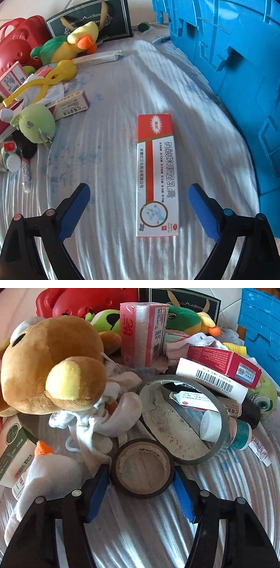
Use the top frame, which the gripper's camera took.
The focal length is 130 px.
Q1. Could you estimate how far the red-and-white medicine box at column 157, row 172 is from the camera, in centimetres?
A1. about 12.5 centimetres

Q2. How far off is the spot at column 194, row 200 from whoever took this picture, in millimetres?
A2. about 93 millimetres

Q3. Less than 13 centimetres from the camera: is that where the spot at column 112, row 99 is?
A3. no

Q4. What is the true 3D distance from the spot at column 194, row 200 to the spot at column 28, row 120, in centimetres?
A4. about 20.9 centimetres

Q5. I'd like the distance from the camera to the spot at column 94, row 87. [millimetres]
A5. about 224 millimetres

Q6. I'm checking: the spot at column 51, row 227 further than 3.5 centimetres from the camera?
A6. yes

